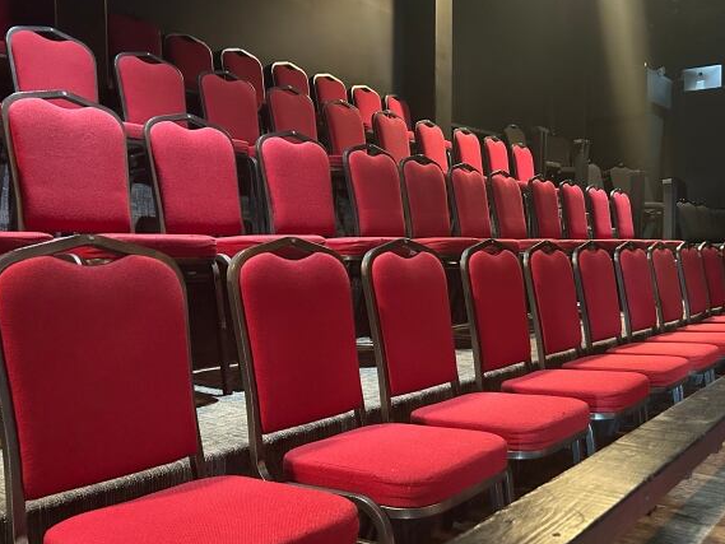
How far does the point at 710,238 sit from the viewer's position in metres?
5.40

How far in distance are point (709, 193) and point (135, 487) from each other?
294 inches

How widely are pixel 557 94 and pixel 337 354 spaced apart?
6.08 m

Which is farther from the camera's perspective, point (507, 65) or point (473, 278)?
point (507, 65)

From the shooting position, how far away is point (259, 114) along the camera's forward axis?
129 inches

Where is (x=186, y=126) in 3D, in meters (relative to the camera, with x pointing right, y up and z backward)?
(-0.47, 0.39, -2.08)

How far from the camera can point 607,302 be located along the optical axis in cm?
227

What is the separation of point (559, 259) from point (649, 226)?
157 inches

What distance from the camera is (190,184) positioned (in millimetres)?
1910

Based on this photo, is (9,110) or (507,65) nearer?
(9,110)

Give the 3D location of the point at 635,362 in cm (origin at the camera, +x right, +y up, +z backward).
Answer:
(70, -23, -190)

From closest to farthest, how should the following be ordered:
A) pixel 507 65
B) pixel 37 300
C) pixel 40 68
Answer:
pixel 37 300, pixel 40 68, pixel 507 65

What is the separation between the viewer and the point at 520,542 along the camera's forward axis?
1.29 feet

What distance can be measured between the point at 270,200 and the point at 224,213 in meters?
0.15

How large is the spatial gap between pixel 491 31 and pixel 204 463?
216 inches

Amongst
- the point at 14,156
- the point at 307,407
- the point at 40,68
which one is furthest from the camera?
the point at 40,68

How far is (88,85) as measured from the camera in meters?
2.51

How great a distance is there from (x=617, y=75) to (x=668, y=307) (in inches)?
185

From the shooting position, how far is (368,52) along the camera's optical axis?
4839 mm

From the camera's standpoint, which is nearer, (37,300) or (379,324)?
(37,300)

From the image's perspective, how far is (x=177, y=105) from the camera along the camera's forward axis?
2.73 metres

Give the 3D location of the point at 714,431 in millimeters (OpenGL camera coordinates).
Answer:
(300, -136, -623)

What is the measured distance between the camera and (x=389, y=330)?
1.43 m
